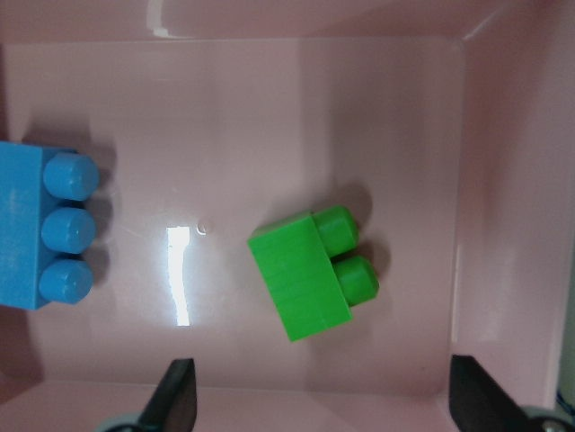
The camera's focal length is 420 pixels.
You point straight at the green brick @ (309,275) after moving 0.0 in to the left and 0.7 in up.
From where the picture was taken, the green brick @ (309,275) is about 9.0 in away.
